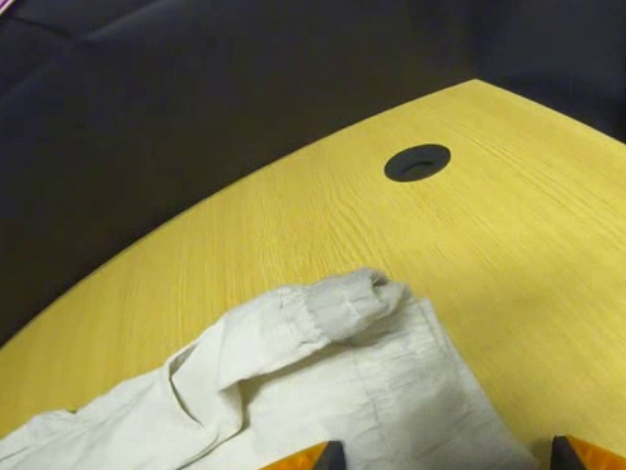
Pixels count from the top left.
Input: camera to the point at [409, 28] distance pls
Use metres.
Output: About 0.355 m.
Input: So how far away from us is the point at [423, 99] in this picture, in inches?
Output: About 16.7 in.
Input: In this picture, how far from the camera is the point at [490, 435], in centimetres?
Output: About 12.9 cm.
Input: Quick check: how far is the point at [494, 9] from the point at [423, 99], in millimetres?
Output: About 145 mm.
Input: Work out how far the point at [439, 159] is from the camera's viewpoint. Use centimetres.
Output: About 31.3 cm.
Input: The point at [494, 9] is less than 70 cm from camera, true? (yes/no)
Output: Yes.
